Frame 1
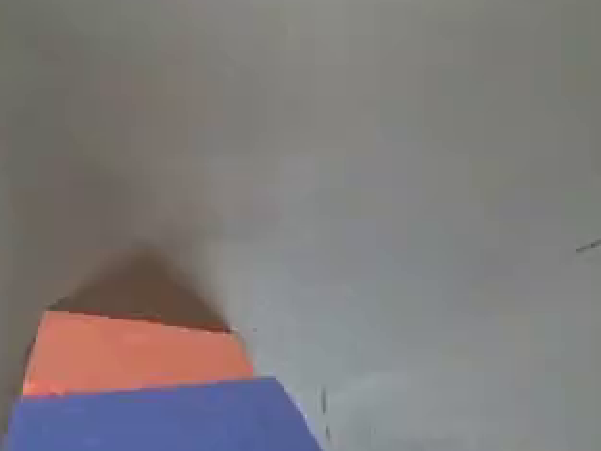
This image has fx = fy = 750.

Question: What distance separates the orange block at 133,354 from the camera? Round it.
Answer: 20 cm.

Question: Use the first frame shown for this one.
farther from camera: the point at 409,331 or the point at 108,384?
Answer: The point at 409,331.

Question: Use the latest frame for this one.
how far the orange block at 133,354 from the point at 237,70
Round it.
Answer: 9 cm.

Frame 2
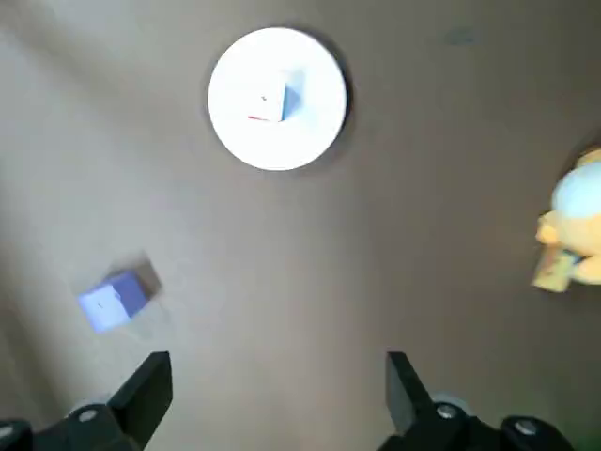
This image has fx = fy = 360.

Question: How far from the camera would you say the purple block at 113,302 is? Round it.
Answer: 52 cm.

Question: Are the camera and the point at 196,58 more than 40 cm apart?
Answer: Yes.

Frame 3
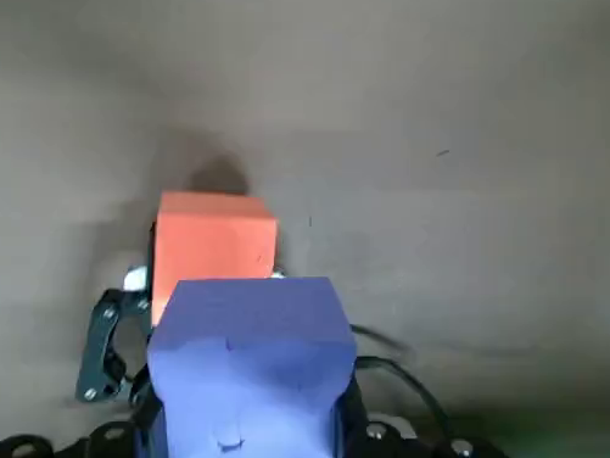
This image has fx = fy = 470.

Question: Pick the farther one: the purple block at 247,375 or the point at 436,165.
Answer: The point at 436,165.

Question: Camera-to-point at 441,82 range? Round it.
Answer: 32 cm.

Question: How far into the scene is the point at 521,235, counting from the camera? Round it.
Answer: 36 cm.

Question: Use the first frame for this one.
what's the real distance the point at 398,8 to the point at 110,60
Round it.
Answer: 9 cm.

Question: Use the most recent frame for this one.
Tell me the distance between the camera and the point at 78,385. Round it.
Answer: 27 cm.

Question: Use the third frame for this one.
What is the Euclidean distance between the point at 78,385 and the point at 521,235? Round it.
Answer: 32 cm.

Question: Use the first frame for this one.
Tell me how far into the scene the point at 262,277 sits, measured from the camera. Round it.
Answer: 23 cm.

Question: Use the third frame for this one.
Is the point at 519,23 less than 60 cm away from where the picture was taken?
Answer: Yes.

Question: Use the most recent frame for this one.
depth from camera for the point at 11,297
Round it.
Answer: 29 cm.

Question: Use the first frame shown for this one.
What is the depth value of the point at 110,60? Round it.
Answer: 21 cm.

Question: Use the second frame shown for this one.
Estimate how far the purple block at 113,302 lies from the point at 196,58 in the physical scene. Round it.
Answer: 36 cm.

